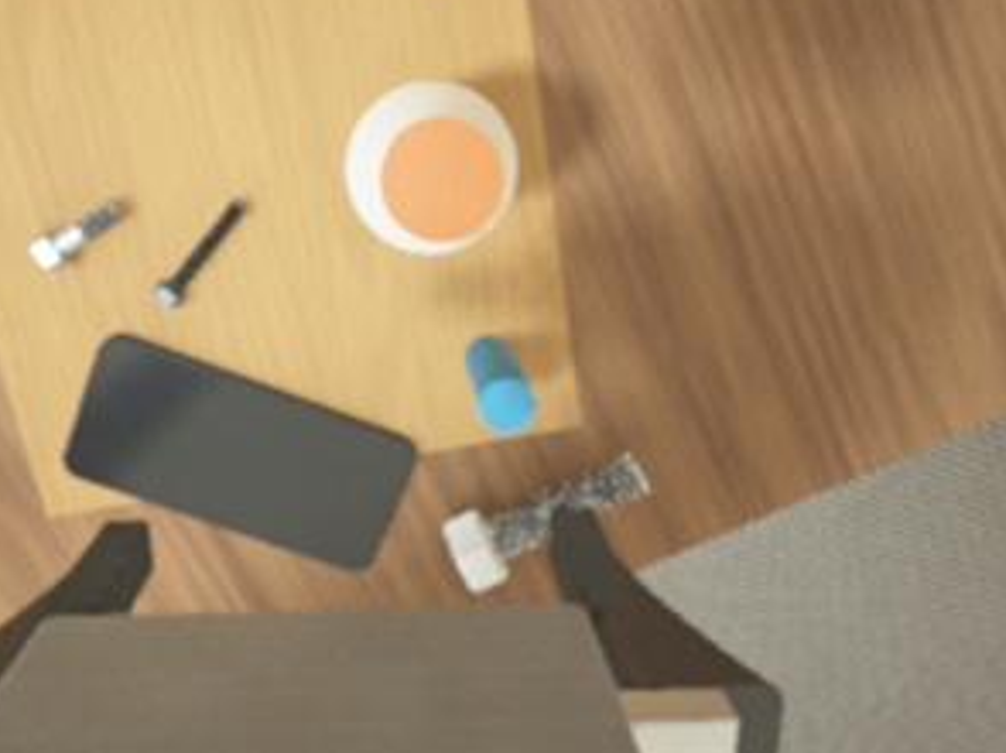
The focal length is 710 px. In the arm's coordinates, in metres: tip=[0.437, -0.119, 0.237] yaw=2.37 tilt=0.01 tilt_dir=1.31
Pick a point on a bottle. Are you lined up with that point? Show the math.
Bottle: at (432, 166)
Where the gripper would land: (374, 303)
Gap right in the image ~ 0.019 m
Gap up in the image ~ 0.068 m
Image right, in the arm's axes = (cos(yaw), sin(yaw)) = (cos(2.37), sin(2.37)) = (-0.717, 0.697)
Image up, in the arm's axes = (-sin(yaw), cos(yaw)) = (-0.697, -0.717)
Move = gap right * image right + gap up * image up = 0.019 * (-0.717, 0.697) + 0.068 * (-0.697, -0.717) = (-0.061, -0.036) m
Target = tip + move = (0.437, -0.119) + (-0.061, -0.036) = (0.376, -0.155) m
Length of the move = sqrt((-0.061)**2 + (-0.036)**2) = 0.071 m
Lined up (within 0.02 m)? 0.071 >= 0.02, so no
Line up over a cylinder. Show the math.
Cylinder: at (501, 385)
Where the gripper would land: (374, 303)
Gap right in the image ~ 0.048 m
Gap up in the image ~ -0.018 m
Image right, in the arm's axes = (cos(yaw), sin(yaw)) = (cos(2.37), sin(2.37)) = (-0.717, 0.697)
Image up, in the arm's axes = (-sin(yaw), cos(yaw)) = (-0.697, -0.717)
Move = gap right * image right + gap up * image up = 0.048 * (-0.717, 0.697) + (-0.018) * (-0.697, -0.717) = (-0.022, 0.046) m
Target = tip + move = (0.437, -0.119) + (-0.022, 0.046) = (0.415, -0.073) m
Length of the move = sqrt((-0.022)**2 + 0.046**2) = 0.051 m
Lined up to begin with (within 0.02 m)? 0.051 >= 0.02, so no
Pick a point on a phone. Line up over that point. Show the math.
Phone: at (237, 453)
Where the gripper would land: (374, 303)
Gap right in the image ~ -0.062 m
Gap up in the image ~ -0.066 m
Image right, in the arm's axes = (cos(yaw), sin(yaw)) = (cos(2.37), sin(2.37)) = (-0.717, 0.697)
Image up, in the arm's axes = (-sin(yaw), cos(yaw)) = (-0.697, -0.717)
Move = gap right * image right + gap up * image up = -0.062 * (-0.717, 0.697) + (-0.066) * (-0.697, -0.717) = (0.090, 0.004) m
Target = tip + move = (0.437, -0.119) + (0.090, 0.004) = (0.527, -0.115) m
Length of the move = sqrt(0.090**2 + 0.004**2) = 0.090 m
Lined up to begin with (within 0.02 m)? 0.090 >= 0.02, so no
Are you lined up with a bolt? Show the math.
Bolt: at (200, 258)
Where the gripper would land: (374, 303)
Gap right in the image ~ -0.072 m
Gap up in the image ~ 0.024 m
Image right, in the arm's axes = (cos(yaw), sin(yaw)) = (cos(2.37), sin(2.37)) = (-0.717, 0.697)
Image up, in the arm's axes = (-sin(yaw), cos(yaw)) = (-0.697, -0.717)
Move = gap right * image right + gap up * image up = -0.072 * (-0.717, 0.697) + 0.024 * (-0.697, -0.717) = (0.035, -0.067) m
Target = tip + move = (0.437, -0.119) + (0.035, -0.067) = (0.472, -0.186) m
Length of the move = sqrt(0.035**2 + (-0.067)**2) = 0.076 m
Lined up (within 0.02 m)? 0.076 >= 0.02, so no
